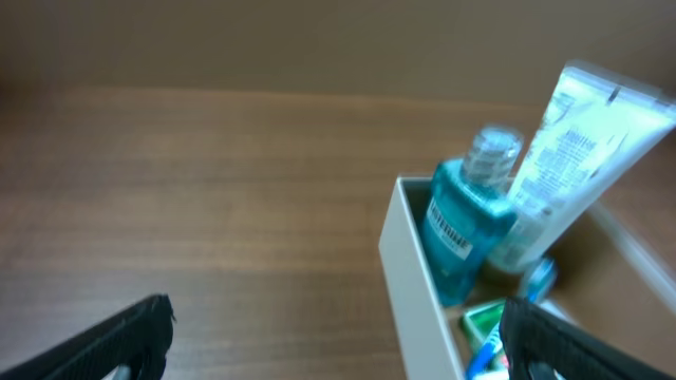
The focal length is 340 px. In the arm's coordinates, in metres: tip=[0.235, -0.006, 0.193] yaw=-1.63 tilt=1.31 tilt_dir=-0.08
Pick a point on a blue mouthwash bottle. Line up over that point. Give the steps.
Blue mouthwash bottle: at (470, 216)
Spot straight below the gripper: below the picture
Error right in the picture ≈ 0.105 m
Error up in the picture ≈ 0.130 m
Picture right, in the arm's axes = (cos(yaw), sin(yaw)) = (cos(-1.63), sin(-1.63)) = (-0.059, -0.998)
Picture up, in the arm's axes = (-sin(yaw), cos(yaw)) = (0.998, -0.059)
Move = error right × picture right + error up × picture up = 0.105 × (-0.059, -0.998) + 0.130 × (0.998, -0.059) = (0.124, -0.112) m
Target = tip + move = (0.235, -0.006) + (0.124, -0.112) = (0.359, -0.118) m
Distance to move = √(0.124² + (-0.112)²) = 0.167 m
Lined up before the move (within 0.02 m)? 0.167 ≥ 0.02, so no
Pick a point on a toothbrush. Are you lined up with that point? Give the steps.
Toothbrush: at (539, 279)
Spot straight below the gripper: below the picture
Error right in the picture ≈ 0.189 m
Error up in the picture ≈ 0.125 m
Picture right, in the arm's axes = (cos(yaw), sin(yaw)) = (cos(-1.63), sin(-1.63)) = (-0.059, -0.998)
Picture up, in the arm's axes = (-sin(yaw), cos(yaw)) = (0.998, -0.059)
Move = error right × picture right + error up × picture up = 0.189 × (-0.059, -0.998) + 0.125 × (0.998, -0.059) = (0.114, -0.196) m
Target = tip + move = (0.235, -0.006) + (0.114, -0.196) = (0.349, -0.202) m
Distance to move = √(0.114² + (-0.196)²) = 0.227 m
Lined up (within 0.02 m)? 0.227 ≥ 0.02, so no
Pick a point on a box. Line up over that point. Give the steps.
Box: at (614, 291)
Spot straight below the gripper: below the picture
Error right in the picture ≈ 0.248 m
Error up in the picture ≈ 0.113 m
Picture right, in the arm's axes = (cos(yaw), sin(yaw)) = (cos(-1.63), sin(-1.63)) = (-0.059, -0.998)
Picture up, in the arm's axes = (-sin(yaw), cos(yaw)) = (0.998, -0.059)
Move = error right × picture right + error up × picture up = 0.248 × (-0.059, -0.998) + 0.113 × (0.998, -0.059) = (0.098, -0.254) m
Target = tip + move = (0.235, -0.006) + (0.098, -0.254) = (0.333, -0.260) m
Distance to move = √(0.098² + (-0.254)²) = 0.272 m
Lined up before the move (within 0.02 m)? 0.272 ≥ 0.02, so no
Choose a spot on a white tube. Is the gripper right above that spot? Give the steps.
White tube: at (608, 117)
Spot straight below the gripper: below the picture
Error right in the picture ≈ 0.190 m
Error up in the picture ≈ 0.162 m
Picture right, in the arm's axes = (cos(yaw), sin(yaw)) = (cos(-1.63), sin(-1.63)) = (-0.059, -0.998)
Picture up, in the arm's axes = (-sin(yaw), cos(yaw)) = (0.998, -0.059)
Move = error right × picture right + error up × picture up = 0.190 × (-0.059, -0.998) + 0.162 × (0.998, -0.059) = (0.150, -0.199) m
Target = tip + move = (0.235, -0.006) + (0.150, -0.199) = (0.385, -0.205) m
Distance to move = √(0.150² + (-0.199)²) = 0.249 m
Lined up (within 0.02 m)? 0.249 ≥ 0.02, so no
